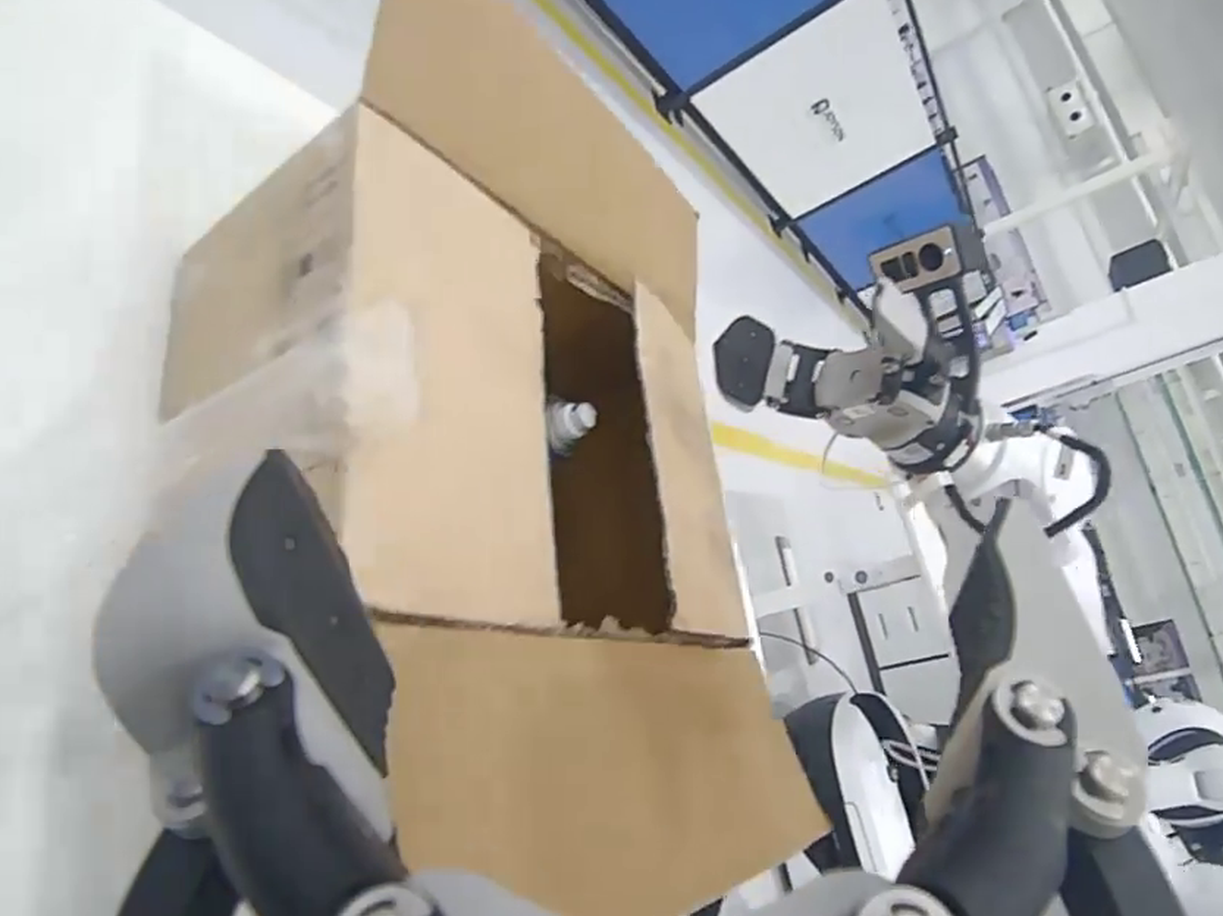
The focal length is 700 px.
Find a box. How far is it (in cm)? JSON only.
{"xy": [472, 248], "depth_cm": 34.5}
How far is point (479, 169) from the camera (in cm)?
36.7
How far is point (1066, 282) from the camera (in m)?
7.37
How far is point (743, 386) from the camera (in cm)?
44.5
